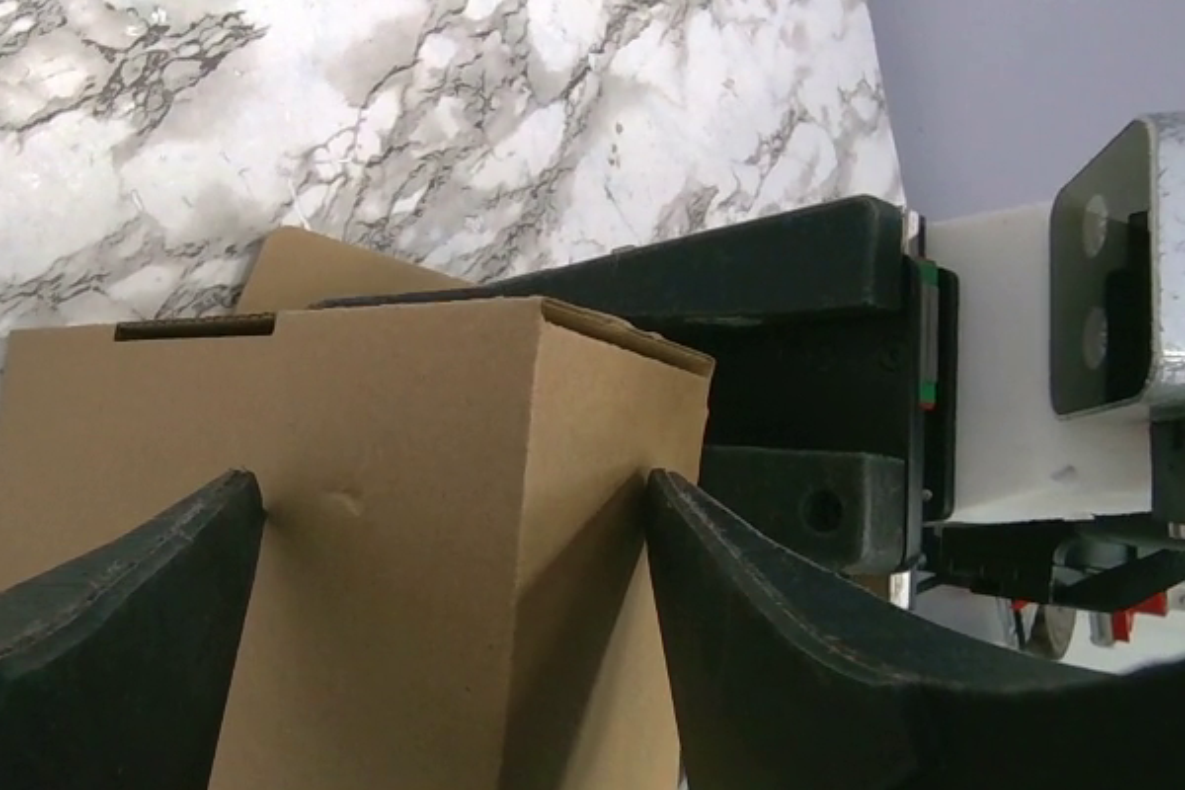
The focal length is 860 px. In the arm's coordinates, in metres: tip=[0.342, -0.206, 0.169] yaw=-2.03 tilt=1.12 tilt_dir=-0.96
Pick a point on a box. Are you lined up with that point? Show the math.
Box: at (449, 431)
Where the gripper would land if it went straight down: (448, 489)
Error right in the image: about -0.016 m
Error up in the image: about 0.010 m
Image right, in the arm's axes = (cos(yaw), sin(yaw)) = (cos(-2.03), sin(-2.03)) = (-0.443, -0.896)
Image up, in the arm's axes = (-sin(yaw), cos(yaw)) = (0.896, -0.443)
Move = error right * image right + error up * image up = -0.016 * (-0.443, -0.896) + 0.010 * (0.896, -0.443) = (0.016, 0.010) m
Target = tip + move = (0.342, -0.206) + (0.016, 0.010) = (0.358, -0.196) m
Length of the move = sqrt(0.016^2 + 0.010^2) = 0.019 m
Lined up (within 0.02 m)? 0.019 < 0.02, so yes
